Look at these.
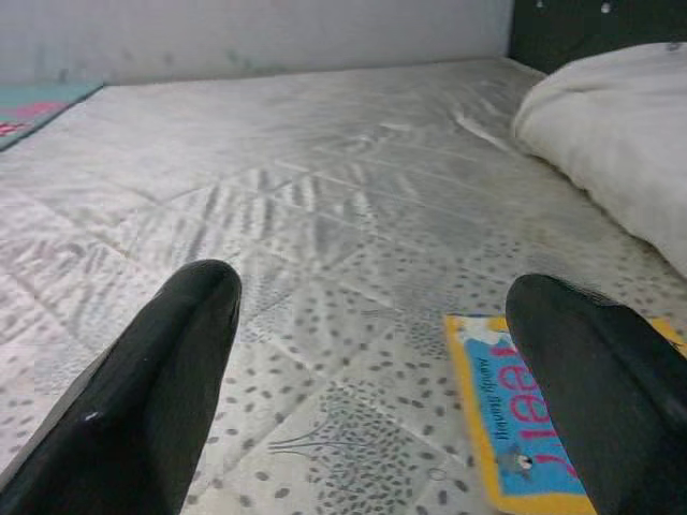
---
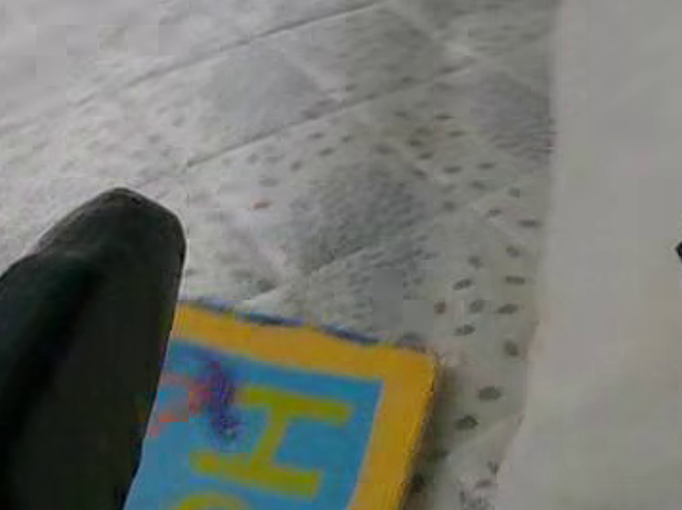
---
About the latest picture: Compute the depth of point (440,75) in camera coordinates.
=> The depth of point (440,75) is 449 millimeters.
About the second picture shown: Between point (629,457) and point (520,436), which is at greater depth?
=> Between point (629,457) and point (520,436), the one lying at greater depth is point (520,436).
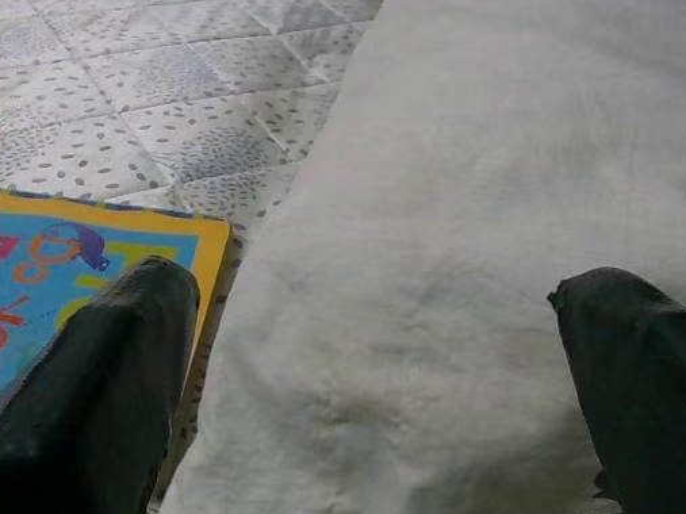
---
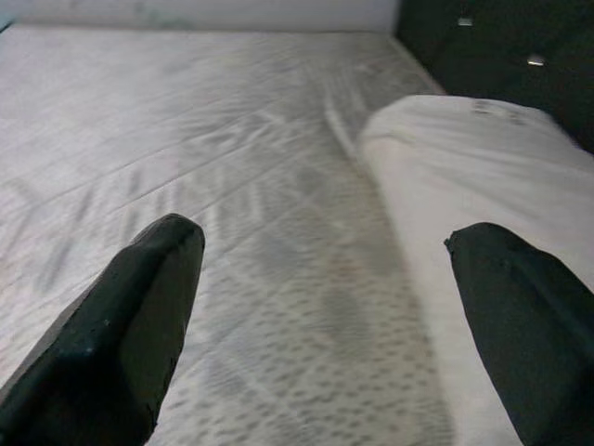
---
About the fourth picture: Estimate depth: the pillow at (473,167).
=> The photo places the pillow at (473,167) at a depth of 489 millimeters.
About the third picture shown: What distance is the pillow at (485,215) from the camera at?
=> The z-distance from the camera to the pillow at (485,215) is 179 millimeters.
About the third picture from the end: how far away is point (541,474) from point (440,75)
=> Point (440,75) and point (541,474) sit about 319 millimeters from each other.
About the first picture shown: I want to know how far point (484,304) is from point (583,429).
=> Straight-line distance, point (484,304) to point (583,429): 339 millimeters.
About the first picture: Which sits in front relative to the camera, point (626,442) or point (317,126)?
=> Checking point (626,442) against point (317,126), the one with less depth is point (626,442).
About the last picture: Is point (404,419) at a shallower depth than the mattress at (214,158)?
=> yes
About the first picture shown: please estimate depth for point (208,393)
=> The distance between the lens and point (208,393) is 84 millimeters.
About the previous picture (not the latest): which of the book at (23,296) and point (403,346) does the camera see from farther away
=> Comparing point (403,346) and the book at (23,296), the more distant object is the book at (23,296).
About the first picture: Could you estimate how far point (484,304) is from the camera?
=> Point (484,304) appears at a camera distance of 403 millimeters.
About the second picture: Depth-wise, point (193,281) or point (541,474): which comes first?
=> Of point (193,281) and point (541,474), the one in front from the camera's view is point (541,474).
